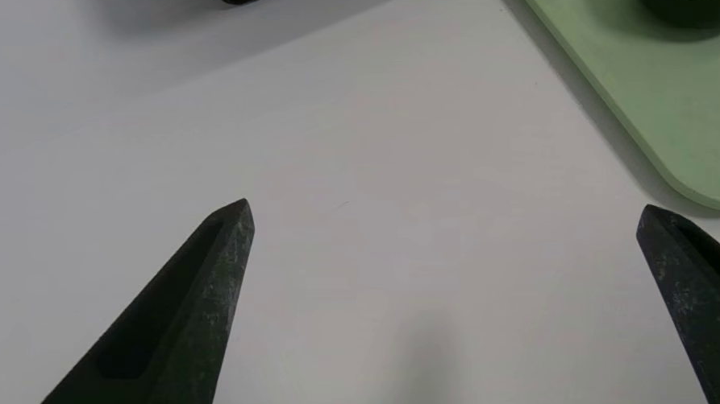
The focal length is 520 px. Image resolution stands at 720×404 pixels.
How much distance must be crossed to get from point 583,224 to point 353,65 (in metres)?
0.163

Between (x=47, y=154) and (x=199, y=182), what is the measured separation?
10.7cm

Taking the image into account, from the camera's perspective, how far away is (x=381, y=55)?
0.315 metres

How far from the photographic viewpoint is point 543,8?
11.64 inches

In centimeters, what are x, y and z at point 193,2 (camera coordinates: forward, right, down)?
(37.8, -11.3, -13.7)

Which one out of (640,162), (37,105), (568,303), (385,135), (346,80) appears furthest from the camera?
(37,105)

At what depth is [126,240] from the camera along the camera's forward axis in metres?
0.288

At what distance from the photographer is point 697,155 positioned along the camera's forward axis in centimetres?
23.7

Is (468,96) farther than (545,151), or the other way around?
(468,96)

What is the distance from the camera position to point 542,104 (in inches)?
10.80

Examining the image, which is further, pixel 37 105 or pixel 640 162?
pixel 37 105

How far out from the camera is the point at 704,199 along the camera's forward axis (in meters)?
0.220

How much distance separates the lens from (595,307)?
0.215 m

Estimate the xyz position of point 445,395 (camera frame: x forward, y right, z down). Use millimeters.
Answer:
(211, 36, 81)

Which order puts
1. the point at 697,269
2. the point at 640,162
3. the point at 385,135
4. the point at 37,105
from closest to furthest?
the point at 697,269, the point at 640,162, the point at 385,135, the point at 37,105

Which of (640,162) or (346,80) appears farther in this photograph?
(346,80)

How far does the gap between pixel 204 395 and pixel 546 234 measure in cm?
18.6

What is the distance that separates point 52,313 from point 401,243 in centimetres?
18.2

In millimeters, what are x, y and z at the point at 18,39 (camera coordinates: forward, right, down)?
(397, -240, -115)

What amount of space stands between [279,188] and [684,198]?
0.660 feet

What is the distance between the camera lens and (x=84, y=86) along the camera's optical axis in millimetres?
357

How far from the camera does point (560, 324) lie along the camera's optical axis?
0.215m

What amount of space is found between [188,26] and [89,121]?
90mm
